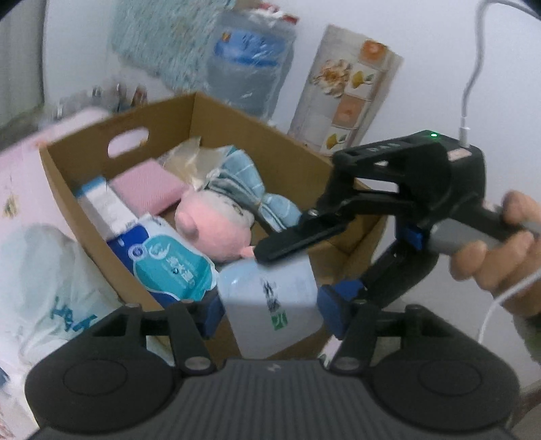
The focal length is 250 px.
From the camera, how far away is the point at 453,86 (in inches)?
19.54

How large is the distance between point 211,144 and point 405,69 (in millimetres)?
617

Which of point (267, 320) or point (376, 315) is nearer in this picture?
point (376, 315)

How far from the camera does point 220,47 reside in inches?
24.20

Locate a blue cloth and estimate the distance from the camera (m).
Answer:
(243, 190), 0.322 m

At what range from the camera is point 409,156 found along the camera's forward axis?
0.14 metres

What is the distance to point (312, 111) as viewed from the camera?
2.158 ft

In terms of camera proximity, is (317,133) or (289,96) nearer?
(317,133)

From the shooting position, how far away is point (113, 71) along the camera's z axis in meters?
1.40

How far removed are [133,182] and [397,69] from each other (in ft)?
2.34

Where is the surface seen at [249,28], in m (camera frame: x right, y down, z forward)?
(-0.069, -0.582, 0.550)

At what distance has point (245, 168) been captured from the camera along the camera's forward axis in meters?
0.34

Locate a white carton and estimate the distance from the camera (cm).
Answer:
(101, 206), 29.6 cm

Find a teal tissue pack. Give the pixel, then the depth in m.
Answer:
[169,267], 0.248 m

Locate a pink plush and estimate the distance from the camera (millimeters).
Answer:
(210,234), 267 millimeters

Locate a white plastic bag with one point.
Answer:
(44, 288)

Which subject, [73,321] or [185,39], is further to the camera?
[185,39]

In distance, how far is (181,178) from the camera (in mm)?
361

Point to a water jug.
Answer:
(250, 61)

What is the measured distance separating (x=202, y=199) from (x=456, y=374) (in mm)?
274

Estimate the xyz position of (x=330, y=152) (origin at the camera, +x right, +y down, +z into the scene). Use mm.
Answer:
(172, -234, 712)

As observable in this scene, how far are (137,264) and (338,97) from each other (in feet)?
2.01

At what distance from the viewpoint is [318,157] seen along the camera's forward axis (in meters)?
0.34
